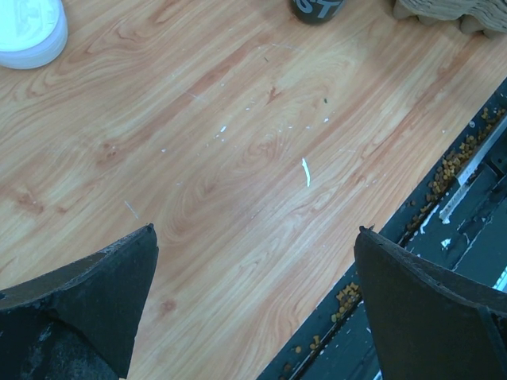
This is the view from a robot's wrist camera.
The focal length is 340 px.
Operator: Determine how far the end effector tips are from the lid. Round it. Reply in plain English.
Robot: Distance from the fingertips to the lid: 34 cm.
